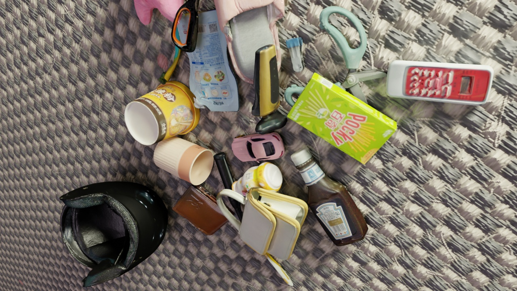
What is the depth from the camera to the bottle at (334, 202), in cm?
68.8
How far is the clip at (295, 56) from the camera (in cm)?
62.0
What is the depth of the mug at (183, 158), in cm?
82.4
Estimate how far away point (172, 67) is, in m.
0.73
